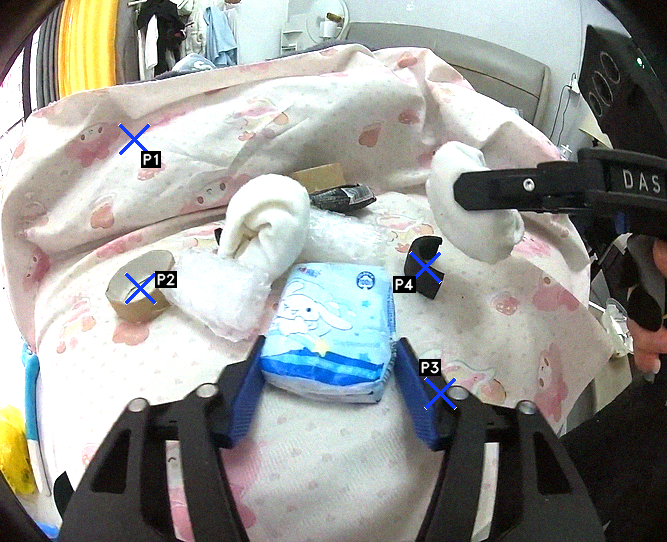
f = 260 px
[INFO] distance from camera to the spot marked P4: 0.155 m
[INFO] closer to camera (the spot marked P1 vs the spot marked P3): the spot marked P3
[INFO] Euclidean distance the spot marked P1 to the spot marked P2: 0.161 m
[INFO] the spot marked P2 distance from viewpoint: 0.144 m
